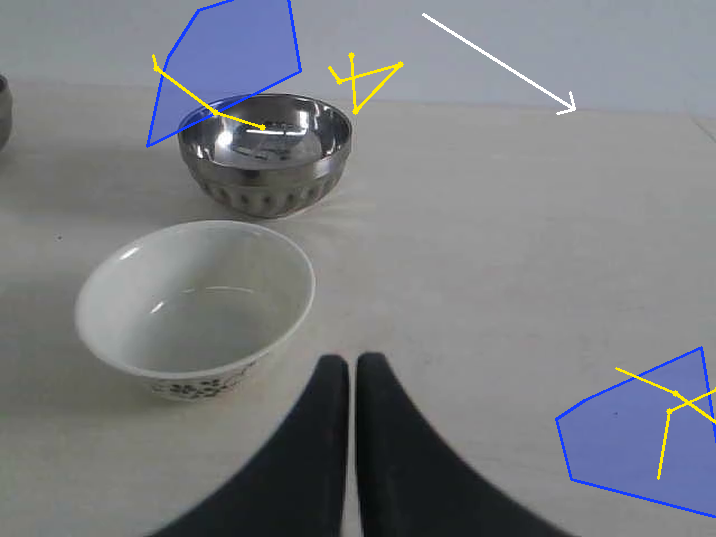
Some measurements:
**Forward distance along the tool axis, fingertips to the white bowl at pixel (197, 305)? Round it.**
9 inches more.

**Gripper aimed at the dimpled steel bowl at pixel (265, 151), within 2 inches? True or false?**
False.

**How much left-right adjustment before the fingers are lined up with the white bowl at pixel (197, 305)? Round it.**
About 4 inches left.

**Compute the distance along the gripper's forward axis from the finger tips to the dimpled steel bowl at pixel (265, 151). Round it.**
Around 15 inches forward.

